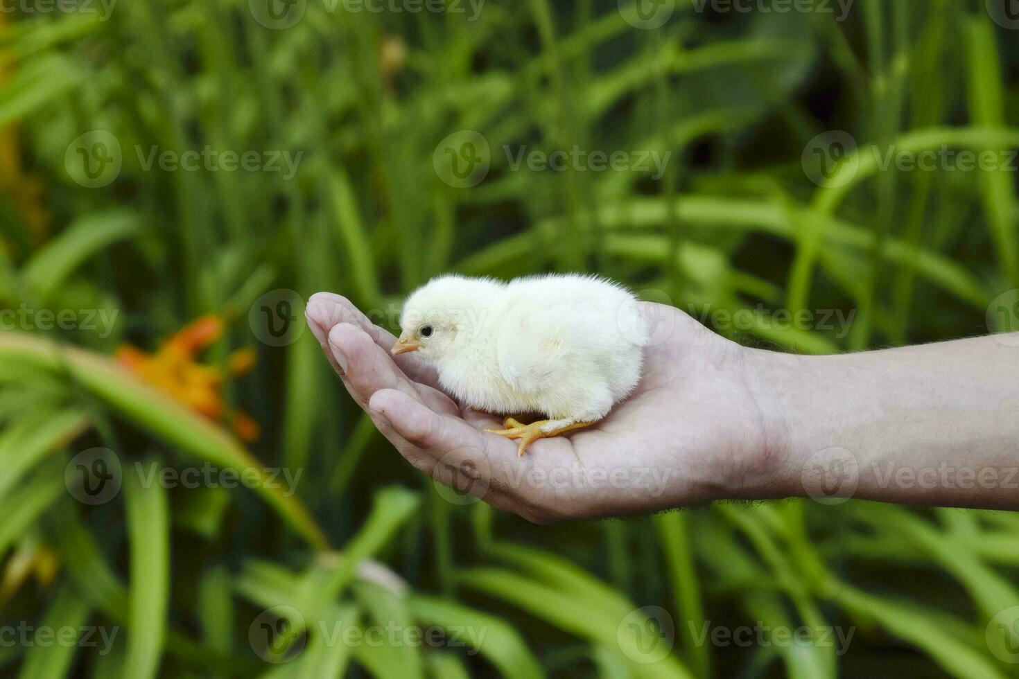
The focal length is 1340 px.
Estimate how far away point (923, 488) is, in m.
0.338
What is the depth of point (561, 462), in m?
0.335
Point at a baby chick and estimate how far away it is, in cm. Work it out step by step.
Pixel: (529, 347)
Edges: (401, 329), (641, 362)
Apparent size = sqrt((641 - 401)**2 + (362 - 329)**2) = 242 px
True size ~ 6.5 cm
Depth = focal length * true size / apparent size = 1340 * 6.5 / 242 = 36.0 cm
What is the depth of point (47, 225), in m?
0.567
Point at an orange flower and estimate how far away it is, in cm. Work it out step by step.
Pixel: (194, 373)
Edges: (125, 344), (258, 427)
Apparent size = sqrt((258 - 125)**2 + (427 - 344)**2) = 157 px
True size ~ 5.6 cm
Depth = focal length * true size / apparent size = 1340 * 5.6 / 157 = 47.8 cm
